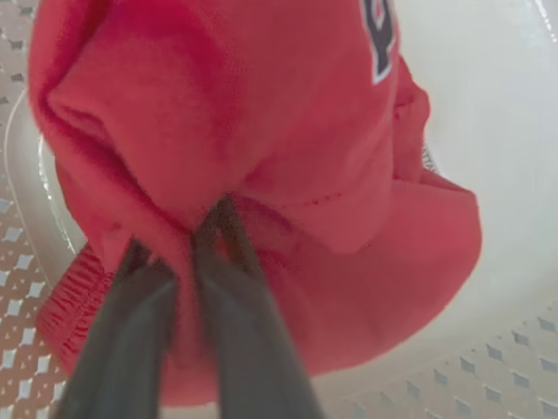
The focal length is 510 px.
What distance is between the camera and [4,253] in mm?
168

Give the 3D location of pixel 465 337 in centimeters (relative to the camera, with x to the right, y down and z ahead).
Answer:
(8.5, 5.9, 25.8)

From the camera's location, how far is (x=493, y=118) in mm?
245

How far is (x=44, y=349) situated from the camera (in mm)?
172

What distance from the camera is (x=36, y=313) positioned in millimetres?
174

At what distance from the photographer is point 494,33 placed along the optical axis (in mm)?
236

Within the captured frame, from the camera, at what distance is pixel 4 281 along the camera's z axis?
0.165 m

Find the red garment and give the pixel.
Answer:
(214, 68)

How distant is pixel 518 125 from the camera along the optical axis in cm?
24.7

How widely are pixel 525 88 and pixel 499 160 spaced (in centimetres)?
3.4

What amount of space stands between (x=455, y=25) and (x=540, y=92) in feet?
0.165

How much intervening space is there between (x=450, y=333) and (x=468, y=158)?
0.082 meters

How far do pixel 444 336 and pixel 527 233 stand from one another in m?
0.062

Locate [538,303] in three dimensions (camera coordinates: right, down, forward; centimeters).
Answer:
(11.9, 4.3, 26.0)

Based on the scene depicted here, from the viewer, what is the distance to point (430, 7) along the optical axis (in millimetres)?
230
